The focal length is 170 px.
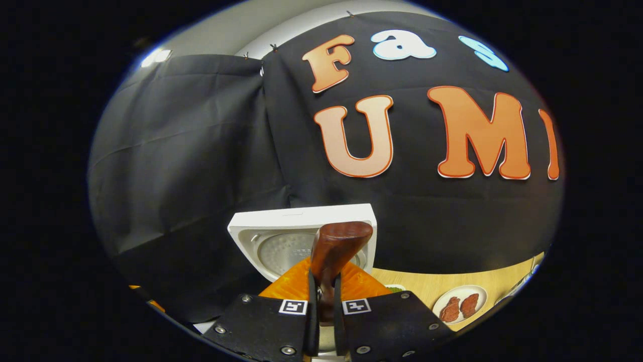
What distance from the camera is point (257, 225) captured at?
0.203 meters

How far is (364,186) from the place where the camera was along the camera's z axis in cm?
56.3

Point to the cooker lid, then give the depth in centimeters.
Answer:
(281, 238), 22.7 centimeters

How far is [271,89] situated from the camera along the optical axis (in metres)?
0.699

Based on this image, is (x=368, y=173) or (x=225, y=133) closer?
(x=368, y=173)

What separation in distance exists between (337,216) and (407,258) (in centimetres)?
52.9

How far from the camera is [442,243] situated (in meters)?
0.417

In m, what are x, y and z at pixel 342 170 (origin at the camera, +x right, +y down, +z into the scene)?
(0.070, -0.059, 0.601)

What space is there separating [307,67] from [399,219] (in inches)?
31.93

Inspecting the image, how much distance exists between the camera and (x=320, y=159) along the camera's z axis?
0.668 metres

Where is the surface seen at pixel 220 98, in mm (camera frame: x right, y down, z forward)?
(-531, -501, 585)

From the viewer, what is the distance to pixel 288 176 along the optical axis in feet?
2.705

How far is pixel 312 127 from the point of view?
0.643m

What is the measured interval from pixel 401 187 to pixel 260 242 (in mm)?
433

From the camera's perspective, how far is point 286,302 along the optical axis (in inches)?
2.46

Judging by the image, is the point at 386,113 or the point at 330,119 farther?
the point at 330,119

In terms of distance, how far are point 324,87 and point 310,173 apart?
1.412 ft

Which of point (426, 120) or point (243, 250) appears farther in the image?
point (426, 120)
